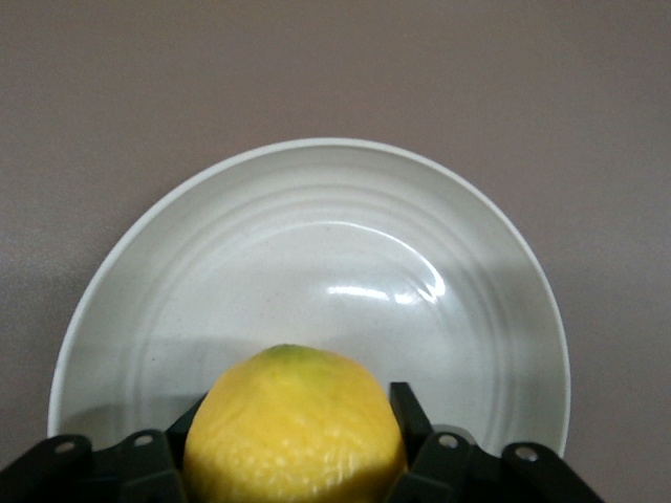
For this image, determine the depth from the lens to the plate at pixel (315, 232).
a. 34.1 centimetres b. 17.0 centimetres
b. 17.0 centimetres
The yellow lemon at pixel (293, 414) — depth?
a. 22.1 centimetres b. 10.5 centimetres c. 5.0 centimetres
b. 10.5 centimetres
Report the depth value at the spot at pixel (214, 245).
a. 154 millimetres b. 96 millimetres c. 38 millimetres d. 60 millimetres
a. 154 millimetres
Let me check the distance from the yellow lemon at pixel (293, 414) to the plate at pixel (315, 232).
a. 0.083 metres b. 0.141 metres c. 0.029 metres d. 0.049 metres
a. 0.083 metres
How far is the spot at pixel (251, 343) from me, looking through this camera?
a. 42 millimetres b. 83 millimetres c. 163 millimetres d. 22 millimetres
c. 163 millimetres
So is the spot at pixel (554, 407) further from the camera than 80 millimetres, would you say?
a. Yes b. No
a. Yes
